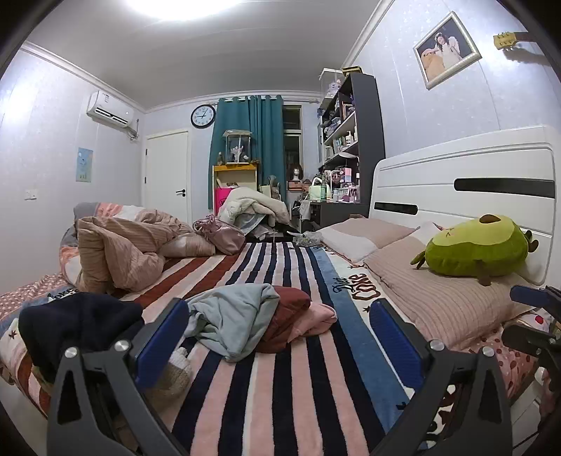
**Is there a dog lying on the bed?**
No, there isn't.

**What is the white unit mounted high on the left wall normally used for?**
It is an air conditioner, used to cool or heat the room.

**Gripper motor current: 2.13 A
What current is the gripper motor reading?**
2.13 A

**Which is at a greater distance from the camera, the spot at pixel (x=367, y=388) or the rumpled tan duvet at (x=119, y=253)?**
the rumpled tan duvet at (x=119, y=253)

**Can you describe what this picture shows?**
A bedroom with a large bed covered in striped bedding, scattered clothes and blankets, a plush toy on a pillow, a dark bookshelf and a teal curtain, with parts of a robot gripper at the edges.

